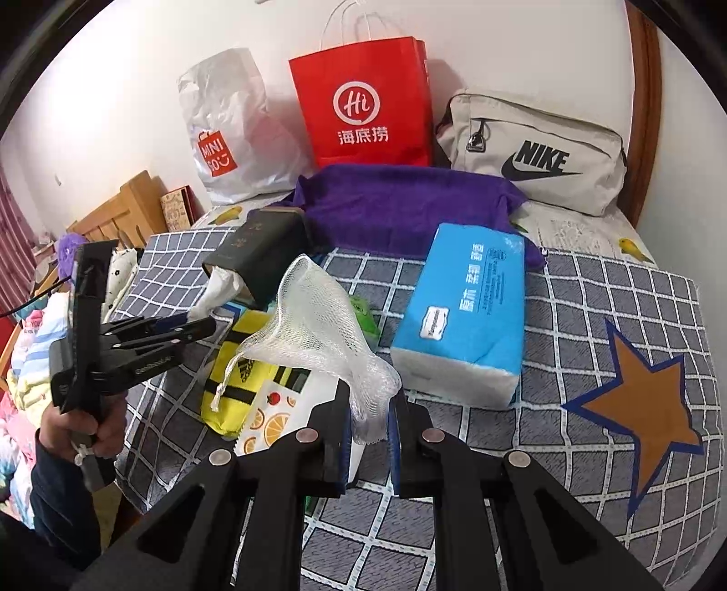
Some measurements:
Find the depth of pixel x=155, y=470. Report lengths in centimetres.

17.3 centimetres.

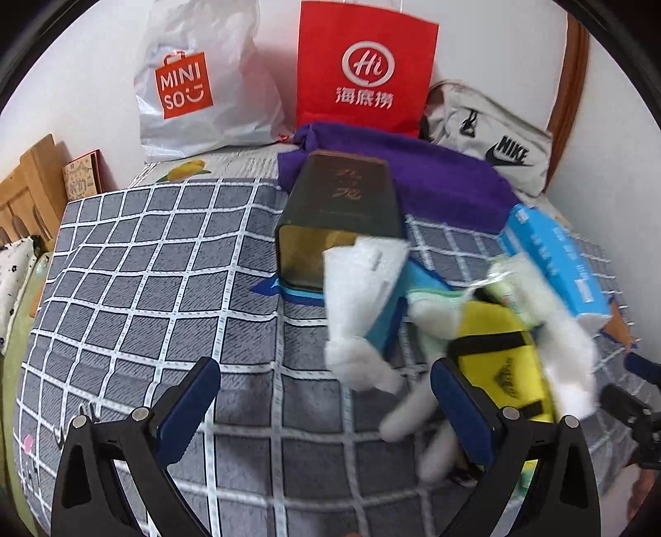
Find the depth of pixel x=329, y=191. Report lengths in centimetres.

16.6 centimetres.

